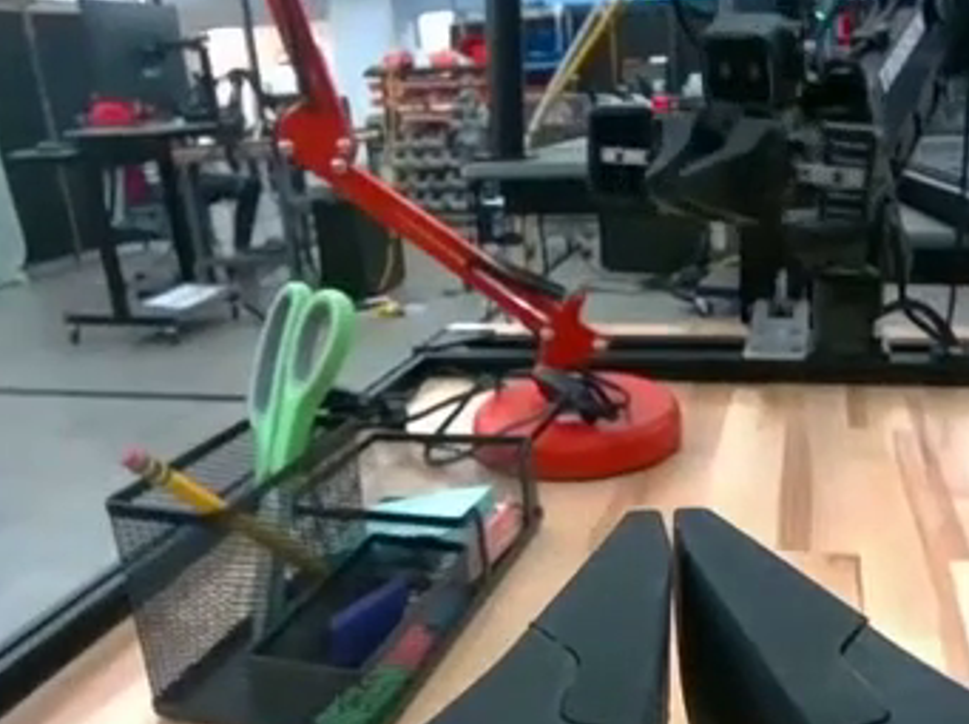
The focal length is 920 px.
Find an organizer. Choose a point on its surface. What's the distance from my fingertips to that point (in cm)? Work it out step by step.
Where the fingertips would meet: at (670, 550), depth ≈ 11.0 cm
Organizer: at (277, 662), depth ≈ 34.2 cm
Ahead = object depth − fingertip depth = 34.2 − 11.0 = 23.2 cm
Right of the fingertips ≈ -12.5 cm
Down from the fingertips ≈ 8.3 cm
Straight-line distance = √(ahead² + right² + down²) = √(23.2² + (-12.5)² + 8.3²) = 27.6 cm
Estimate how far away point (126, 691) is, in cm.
35.2
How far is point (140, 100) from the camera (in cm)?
381.8
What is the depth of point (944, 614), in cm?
34.7
